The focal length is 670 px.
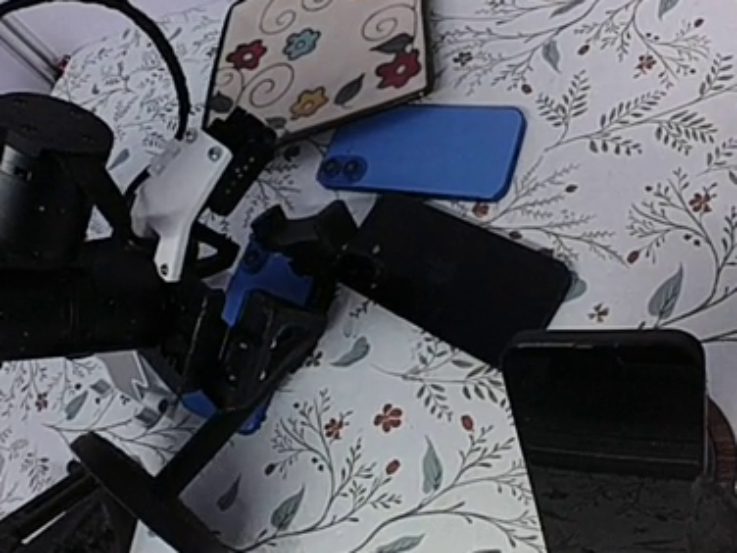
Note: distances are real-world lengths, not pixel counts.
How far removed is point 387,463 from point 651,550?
159 mm

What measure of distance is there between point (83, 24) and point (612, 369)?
794 millimetres

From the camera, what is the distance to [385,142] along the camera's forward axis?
466 millimetres

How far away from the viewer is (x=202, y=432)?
37.1 cm

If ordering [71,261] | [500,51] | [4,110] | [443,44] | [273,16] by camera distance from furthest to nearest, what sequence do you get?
[273,16] > [443,44] > [500,51] > [71,261] > [4,110]

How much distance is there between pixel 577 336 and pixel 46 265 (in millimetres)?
217

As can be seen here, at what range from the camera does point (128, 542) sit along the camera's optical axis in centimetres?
42.5

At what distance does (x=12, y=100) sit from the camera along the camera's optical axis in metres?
0.256

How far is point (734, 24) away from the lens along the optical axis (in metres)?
0.378

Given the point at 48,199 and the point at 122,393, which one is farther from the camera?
the point at 122,393

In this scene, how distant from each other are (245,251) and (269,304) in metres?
0.146

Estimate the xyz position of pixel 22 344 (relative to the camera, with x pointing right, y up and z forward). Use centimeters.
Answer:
(-15.9, -3.4, 27.9)

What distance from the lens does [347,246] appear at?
0.423 m

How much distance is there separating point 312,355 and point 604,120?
0.238 metres

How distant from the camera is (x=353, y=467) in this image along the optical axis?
37.8cm

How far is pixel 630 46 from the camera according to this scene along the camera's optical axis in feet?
1.349

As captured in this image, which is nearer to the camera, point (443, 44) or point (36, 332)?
point (36, 332)

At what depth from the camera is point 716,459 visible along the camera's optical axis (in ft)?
0.920

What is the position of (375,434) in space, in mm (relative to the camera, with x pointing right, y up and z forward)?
(4, -91, 381)

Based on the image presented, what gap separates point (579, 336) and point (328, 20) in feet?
1.426

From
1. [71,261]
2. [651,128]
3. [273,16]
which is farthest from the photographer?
[273,16]

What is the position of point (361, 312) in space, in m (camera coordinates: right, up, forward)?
(-0.004, -0.023, 0.421)

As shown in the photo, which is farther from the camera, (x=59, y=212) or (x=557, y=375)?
(x=59, y=212)
